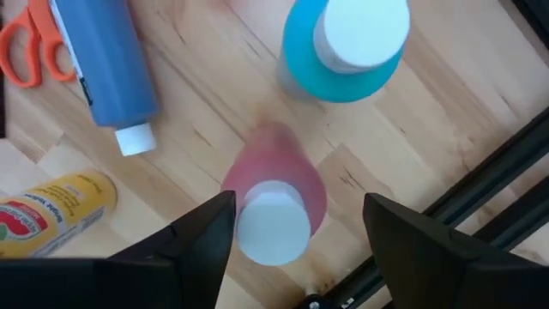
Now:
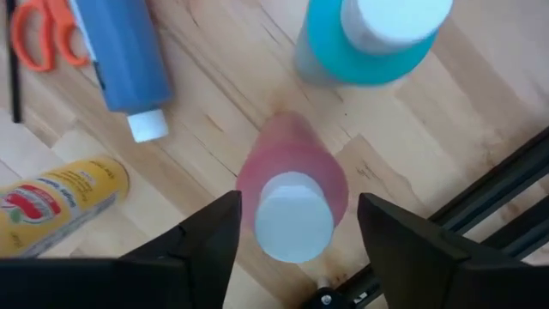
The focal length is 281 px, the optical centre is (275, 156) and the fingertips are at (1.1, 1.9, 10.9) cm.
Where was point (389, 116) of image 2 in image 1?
[369, 125]
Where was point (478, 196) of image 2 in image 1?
[455, 201]
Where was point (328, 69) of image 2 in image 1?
[304, 86]
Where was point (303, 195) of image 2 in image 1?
[284, 202]
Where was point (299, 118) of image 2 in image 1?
[284, 129]
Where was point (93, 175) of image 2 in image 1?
[80, 189]
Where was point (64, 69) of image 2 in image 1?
[51, 84]
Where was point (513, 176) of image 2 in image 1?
[487, 180]
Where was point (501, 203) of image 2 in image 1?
[477, 206]
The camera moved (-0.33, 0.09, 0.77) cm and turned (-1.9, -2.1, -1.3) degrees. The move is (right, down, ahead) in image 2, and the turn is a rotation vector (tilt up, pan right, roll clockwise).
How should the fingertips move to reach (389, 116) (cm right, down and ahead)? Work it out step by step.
Match in image 1: (369, 125)
Lens distortion: small
With the camera's turn undone = (369, 125) rotated by (1.9, 2.1, 1.3) degrees = (382, 117)
Disparity in x = 382 − 389 = -7 px, too small to triangulate
Depth ≈ 24.8 cm
Right of the camera = (x − centre x) × depth ÷ focal length = (389 − 275) × 24.8 ÷ 281 = 10.1 cm
Down from the camera = (y − centre y) × depth ÷ focal length = (116 − 156) × 24.8 ÷ 281 = -3.5 cm
From the fingertips = (right, down, depth) − fingertips = (10.1, -3.5, 24.8) − (1.1, 1.9, 10.9) = (9.0, -5.4, 13.9) cm
If I closed now, would that point be between the fingertips? no
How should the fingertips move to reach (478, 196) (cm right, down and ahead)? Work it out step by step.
Match in image 1: (455, 201)
Lens distortion: small
With the camera's turn undone = (455, 201) rotated by (1.9, 2.1, 1.3) degrees = (468, 197)
Disparity in x = 468 − 478 = -10 px
Pixels from centre = 468 − 275 = 193 px
Depth = (focal length × move right − pixels from centre × move ahead) ÷ disparity = (281 × (-0.33) − 193 × 0.77) ÷ (-10) = (-92.73 − 148.61) ÷ (-10) = -241.34 ÷ (-10) = 24.1 cm
Right of the camera ≈ 17.6 cm
Down from the camera ≈ 3.5 cm
From the fingertips = (right, down, depth) − fingertips = (17.6, 3.5, 24.1) − (1.1, 1.9, 10.9) = (16.5, 1.6, 13.2) cm
If I closed now, would that point be between the fingertips? no
